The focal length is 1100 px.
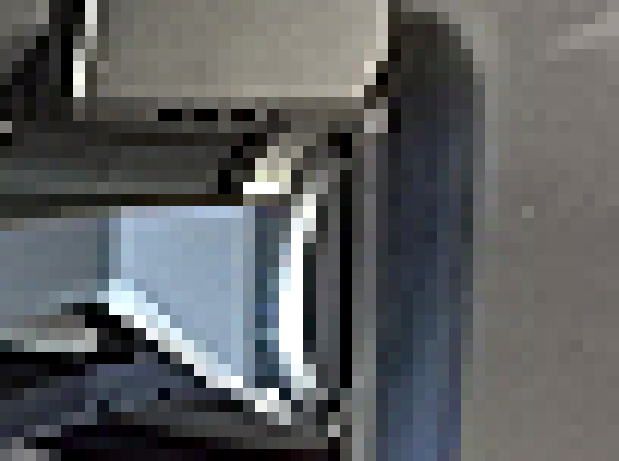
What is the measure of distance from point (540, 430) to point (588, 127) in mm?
119

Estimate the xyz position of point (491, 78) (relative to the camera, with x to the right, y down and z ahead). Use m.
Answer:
(0.071, -0.062, 0.466)

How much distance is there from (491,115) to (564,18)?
0.152 ft

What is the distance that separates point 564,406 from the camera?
1.461 ft

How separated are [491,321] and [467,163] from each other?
0.064 meters

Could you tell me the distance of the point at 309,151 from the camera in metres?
0.427

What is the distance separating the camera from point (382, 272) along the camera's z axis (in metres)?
0.444

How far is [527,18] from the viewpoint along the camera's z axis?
0.464 metres

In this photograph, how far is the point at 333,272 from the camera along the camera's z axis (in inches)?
16.79

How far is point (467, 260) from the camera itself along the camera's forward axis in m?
0.461

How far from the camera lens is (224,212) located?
374mm

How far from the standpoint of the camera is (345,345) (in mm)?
442

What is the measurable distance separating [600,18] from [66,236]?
9.75 inches

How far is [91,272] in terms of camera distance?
0.318 m

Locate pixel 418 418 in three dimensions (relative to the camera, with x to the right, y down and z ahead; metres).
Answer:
(0.042, 0.075, 0.457)

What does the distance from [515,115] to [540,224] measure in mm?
45

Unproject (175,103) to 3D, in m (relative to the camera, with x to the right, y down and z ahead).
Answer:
(-0.069, -0.066, 0.564)
